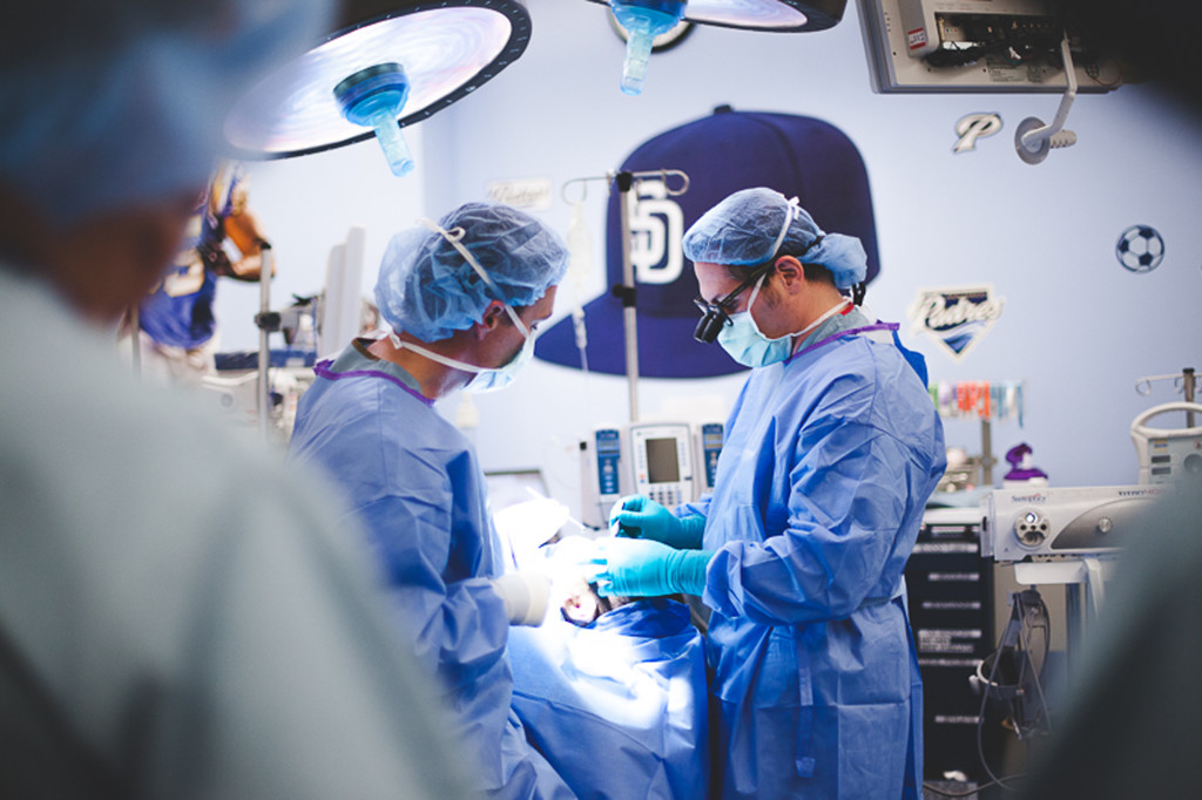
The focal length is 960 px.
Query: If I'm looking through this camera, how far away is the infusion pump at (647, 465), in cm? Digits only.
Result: 223.0
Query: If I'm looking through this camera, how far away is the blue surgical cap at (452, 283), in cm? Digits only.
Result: 128.4
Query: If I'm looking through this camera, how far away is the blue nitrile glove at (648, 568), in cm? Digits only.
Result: 141.5
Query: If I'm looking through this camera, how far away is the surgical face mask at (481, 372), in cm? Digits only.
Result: 133.9
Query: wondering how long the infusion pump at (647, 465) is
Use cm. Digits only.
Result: 33.5
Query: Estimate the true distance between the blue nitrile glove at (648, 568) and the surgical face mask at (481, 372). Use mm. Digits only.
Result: 380
